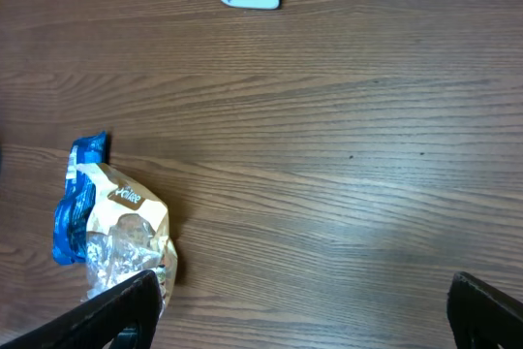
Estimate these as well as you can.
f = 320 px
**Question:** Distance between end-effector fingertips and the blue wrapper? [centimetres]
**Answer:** 44.9 centimetres.

